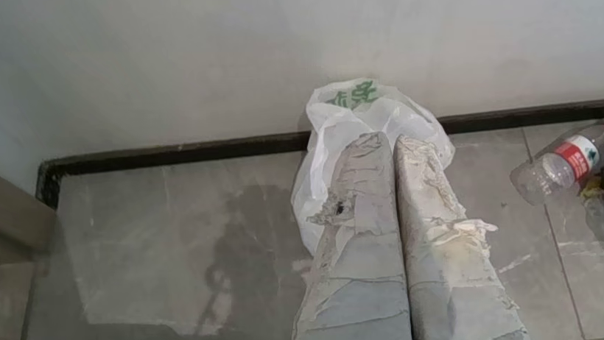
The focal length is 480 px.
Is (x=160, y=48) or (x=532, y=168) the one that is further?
(x=532, y=168)

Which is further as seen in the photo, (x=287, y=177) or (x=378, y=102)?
(x=287, y=177)

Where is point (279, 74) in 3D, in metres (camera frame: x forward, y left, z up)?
(0.662, 0.029, 0.131)

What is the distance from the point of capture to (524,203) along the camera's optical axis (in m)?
0.741

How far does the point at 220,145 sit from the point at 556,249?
0.569 metres

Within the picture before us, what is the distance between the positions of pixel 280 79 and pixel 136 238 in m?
0.354

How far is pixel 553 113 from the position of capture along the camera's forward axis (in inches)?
30.92

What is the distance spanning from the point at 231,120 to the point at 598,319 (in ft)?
2.056

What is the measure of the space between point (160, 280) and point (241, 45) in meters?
0.385

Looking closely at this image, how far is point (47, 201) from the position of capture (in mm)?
826

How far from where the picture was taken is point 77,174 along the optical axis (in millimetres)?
856

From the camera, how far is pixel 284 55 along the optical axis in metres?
0.627

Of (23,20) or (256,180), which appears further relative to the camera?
(256,180)

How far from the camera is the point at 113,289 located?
756mm

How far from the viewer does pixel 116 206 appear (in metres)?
0.821

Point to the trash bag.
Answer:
(348, 110)

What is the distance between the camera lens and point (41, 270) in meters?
0.783

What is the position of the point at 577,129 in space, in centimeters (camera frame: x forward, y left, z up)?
(79.2, -48.5, 7.3)
